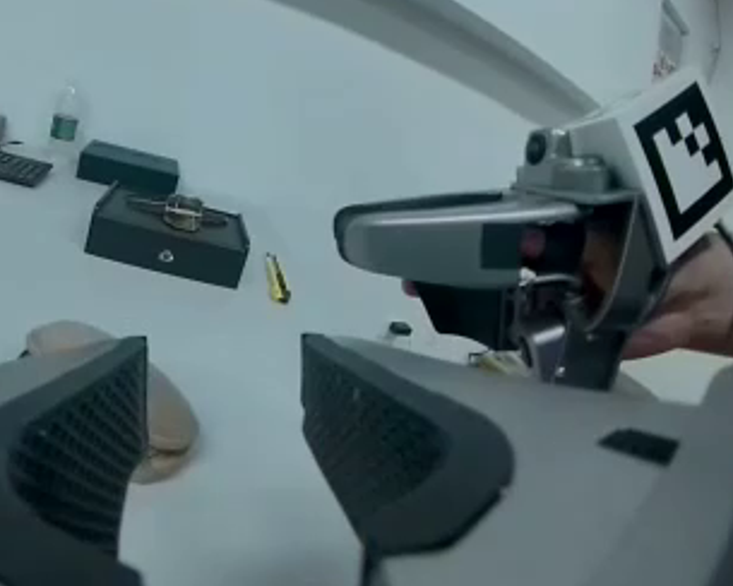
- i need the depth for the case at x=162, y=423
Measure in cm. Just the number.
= 24.8
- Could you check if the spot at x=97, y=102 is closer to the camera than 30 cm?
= no
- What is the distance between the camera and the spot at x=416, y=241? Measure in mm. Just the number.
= 163
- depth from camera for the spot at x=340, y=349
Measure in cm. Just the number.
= 10.4
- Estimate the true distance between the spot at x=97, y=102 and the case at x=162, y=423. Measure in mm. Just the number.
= 844
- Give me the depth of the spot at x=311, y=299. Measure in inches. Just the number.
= 25.2
